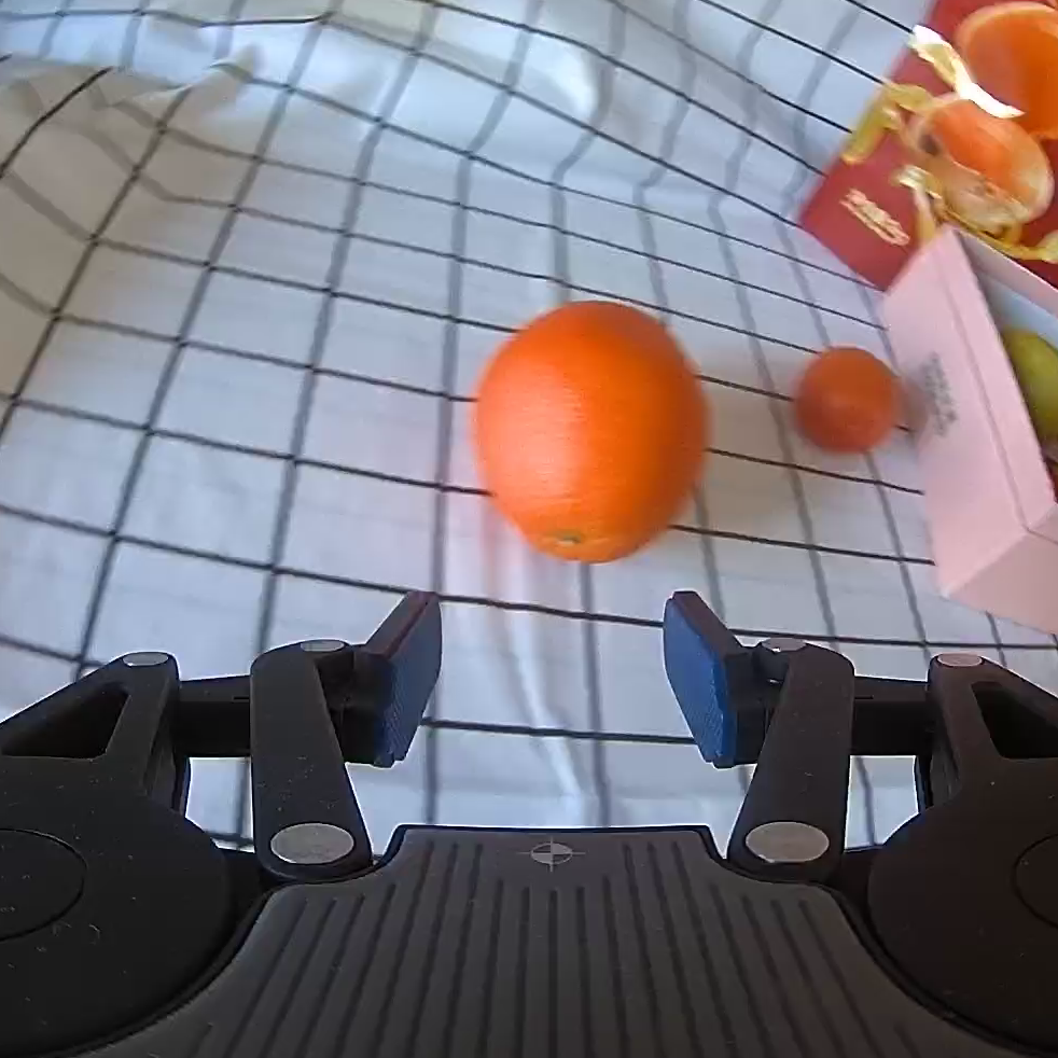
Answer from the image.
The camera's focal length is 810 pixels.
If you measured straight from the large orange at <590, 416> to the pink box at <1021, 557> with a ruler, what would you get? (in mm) Measured point to point, the large orange at <590, 416> and the pink box at <1021, 557> are 195 mm apart.
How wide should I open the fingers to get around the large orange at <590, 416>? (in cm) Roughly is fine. For the large orange at <590, 416>, the width is 7 cm.
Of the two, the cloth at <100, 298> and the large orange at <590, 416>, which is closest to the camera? Looking at the cloth at <100, 298> and the large orange at <590, 416>, what sits nearer the lens is the large orange.
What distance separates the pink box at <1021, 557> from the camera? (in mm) From the viewpoint of this photo, the pink box at <1021, 557> is 274 mm away.
